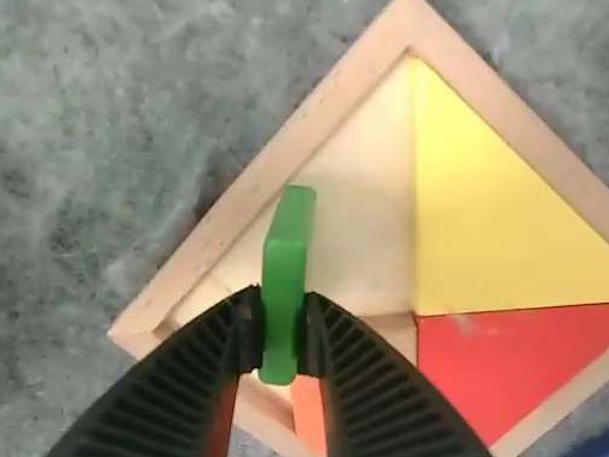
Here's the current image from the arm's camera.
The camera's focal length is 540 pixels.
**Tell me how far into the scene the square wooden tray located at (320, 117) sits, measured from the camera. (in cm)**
Around 13.5cm.

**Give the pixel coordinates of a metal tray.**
This image doesn't seem to have a metal tray in it.

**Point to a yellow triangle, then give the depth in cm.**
(493, 221), 14.4cm

